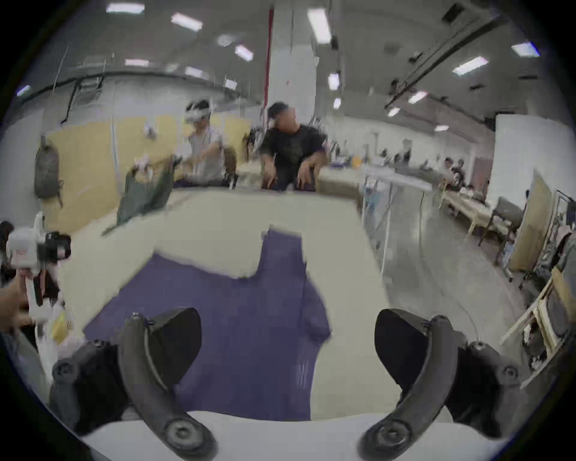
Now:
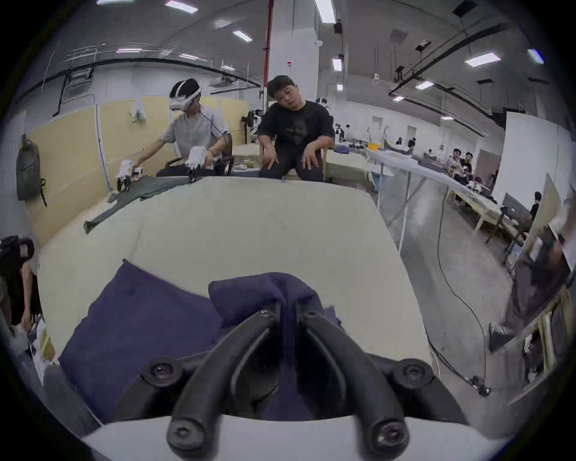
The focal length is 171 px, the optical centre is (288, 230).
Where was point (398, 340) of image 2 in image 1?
[361, 296]
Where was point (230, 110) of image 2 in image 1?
[233, 128]
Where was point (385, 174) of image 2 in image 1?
[378, 189]
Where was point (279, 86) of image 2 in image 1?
[276, 111]
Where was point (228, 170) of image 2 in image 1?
[233, 186]
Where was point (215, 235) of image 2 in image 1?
[228, 231]
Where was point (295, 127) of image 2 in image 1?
[291, 146]
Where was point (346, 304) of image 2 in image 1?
[321, 272]
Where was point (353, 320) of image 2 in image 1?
[325, 281]
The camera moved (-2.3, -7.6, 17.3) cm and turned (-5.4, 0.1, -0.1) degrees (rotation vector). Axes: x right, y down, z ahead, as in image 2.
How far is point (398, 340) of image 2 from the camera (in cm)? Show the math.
In image 1: (361, 296)
Lens distortion: too large to triangulate
Estimated depth: about 23.8 cm
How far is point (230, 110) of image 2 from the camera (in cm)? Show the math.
In image 1: (233, 128)
Lens distortion: too large to triangulate
Estimated depth: about 246.8 cm
